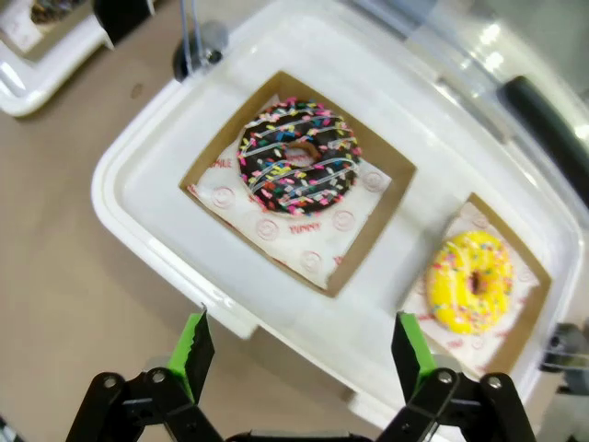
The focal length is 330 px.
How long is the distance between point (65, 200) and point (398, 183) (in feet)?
0.953

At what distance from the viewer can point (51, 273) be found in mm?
236

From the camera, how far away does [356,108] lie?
0.947ft

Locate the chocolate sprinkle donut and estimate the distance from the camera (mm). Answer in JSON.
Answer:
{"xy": [300, 157], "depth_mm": 246}

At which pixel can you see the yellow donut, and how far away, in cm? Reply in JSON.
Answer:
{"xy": [472, 281], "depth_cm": 26.7}

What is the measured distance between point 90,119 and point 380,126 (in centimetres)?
27.2

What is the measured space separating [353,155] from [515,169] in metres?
0.210

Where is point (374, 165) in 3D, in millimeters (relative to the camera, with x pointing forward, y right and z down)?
(277, 68, -54)

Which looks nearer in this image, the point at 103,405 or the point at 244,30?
the point at 103,405

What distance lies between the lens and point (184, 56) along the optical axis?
0.216m

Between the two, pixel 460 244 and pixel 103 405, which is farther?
pixel 460 244

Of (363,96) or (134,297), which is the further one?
(363,96)

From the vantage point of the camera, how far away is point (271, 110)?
241mm

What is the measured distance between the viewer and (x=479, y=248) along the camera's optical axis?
252mm

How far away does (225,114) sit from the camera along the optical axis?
0.265m

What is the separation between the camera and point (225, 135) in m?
0.247

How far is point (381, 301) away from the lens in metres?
0.266

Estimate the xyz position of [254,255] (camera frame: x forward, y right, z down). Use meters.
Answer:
(0.255, -0.031, 0.021)

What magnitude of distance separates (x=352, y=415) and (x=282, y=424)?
62 mm
